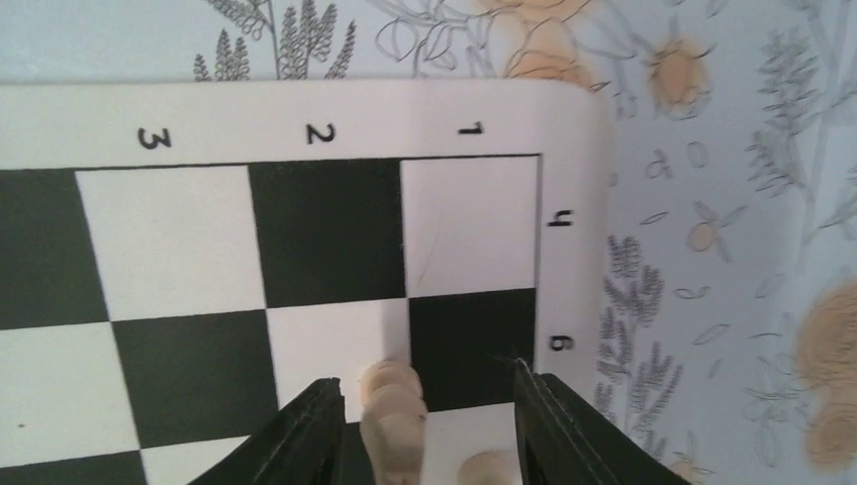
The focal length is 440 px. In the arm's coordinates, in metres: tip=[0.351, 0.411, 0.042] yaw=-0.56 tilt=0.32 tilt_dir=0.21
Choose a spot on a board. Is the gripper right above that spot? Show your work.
Board: at (269, 234)
Where the gripper would land: (416, 345)
Error right in the image ≈ -0.037 m
Error up in the image ≈ 0.034 m
Image right, in the arm's axes = (cos(yaw), sin(yaw)) = (cos(-0.56), sin(-0.56)) = (0.847, -0.531)
Image up, in the arm's axes = (-sin(yaw), cos(yaw)) = (0.531, 0.847)
Move = error right × image right + error up × image up = -0.037 × (0.847, -0.531) + 0.034 × (0.531, 0.847) = (-0.013, 0.048) m
Target = tip + move = (0.351, 0.411) + (-0.013, 0.048) = (0.338, 0.459) m
Length of the move = √((-0.013)² + 0.048²) = 0.050 m
Lined up (within 0.02 m)? 0.050 ≥ 0.02, so no
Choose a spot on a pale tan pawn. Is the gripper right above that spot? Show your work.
Pale tan pawn: at (394, 404)
Where the gripper would land: (416, 345)
Error right in the image ≈ -0.009 m
Error up in the image ≈ -0.003 m
Image right, in the arm's axes = (cos(yaw), sin(yaw)) = (cos(-0.56), sin(-0.56)) = (0.847, -0.531)
Image up, in the arm's axes = (-sin(yaw), cos(yaw)) = (0.531, 0.847)
Move = error right × image right + error up × image up = -0.009 × (0.847, -0.531) + (-0.003) × (0.531, 0.847) = (-0.009, 0.002) m
Target = tip + move = (0.351, 0.411) + (-0.009, 0.002) = (0.342, 0.413) m
Length of the move = √((-0.009)² + 0.002²) = 0.009 m
Lined up (within 0.02 m)? 0.009 < 0.02, so yes
